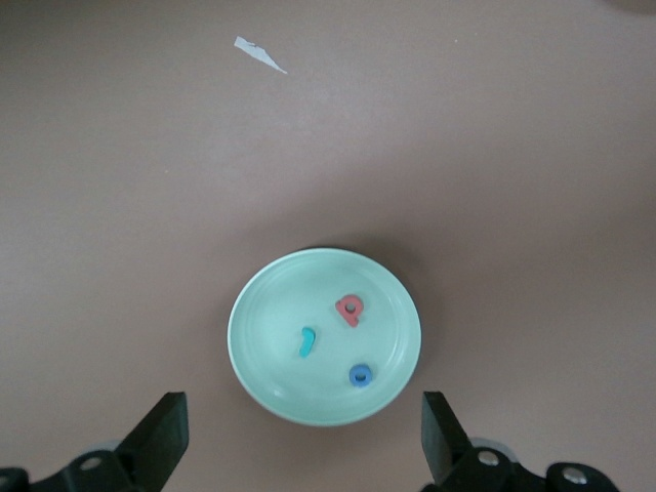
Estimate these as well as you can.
The 3D distance between the spot at pixel 505,173 and the round pale mint-green shallow plate at 325,349 comes to 0.26 m.
Depth-wise, of the round pale mint-green shallow plate at 325,349 and the spot at pixel 316,16, the nearer is the spot at pixel 316,16.
Measured in 3D, the distance from the spot at pixel 394,321 to the spot at pixel 439,284 is 0.06 m.
The camera sees the spot at pixel 394,321 at a depth of 0.42 m.
The distance between the lens and the spot at pixel 357,253 is 0.41 m.
The Euclidean distance from the spot at pixel 497,458 to the spot at pixel 316,16 measures 0.37 m.
The z-distance from the camera to the spot at pixel 497,458 is 0.10 m.
A straight line from the spot at pixel 357,253 to the spot at pixel 475,214 would be 0.13 m long.
